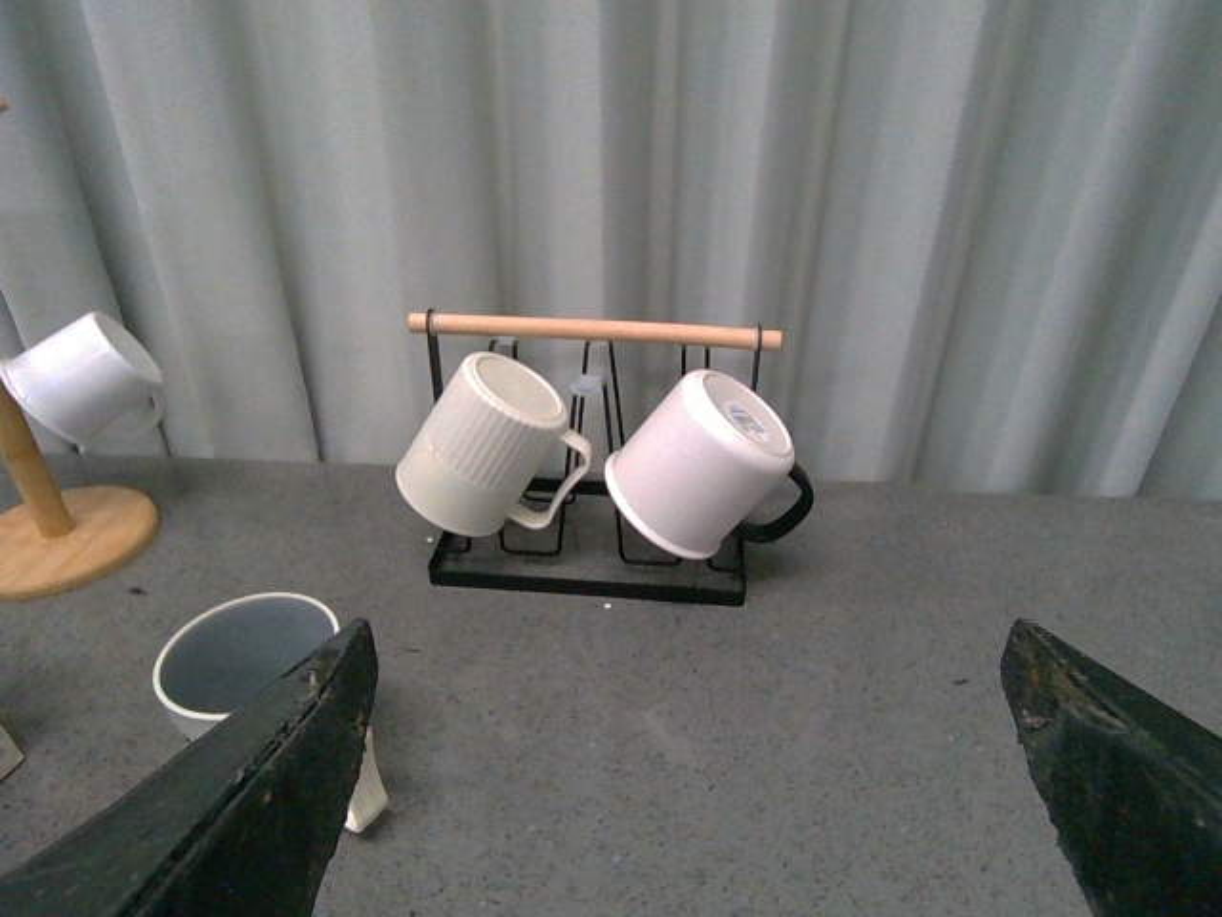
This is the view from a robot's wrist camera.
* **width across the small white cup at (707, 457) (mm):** 114
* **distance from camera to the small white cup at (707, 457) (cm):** 44.5
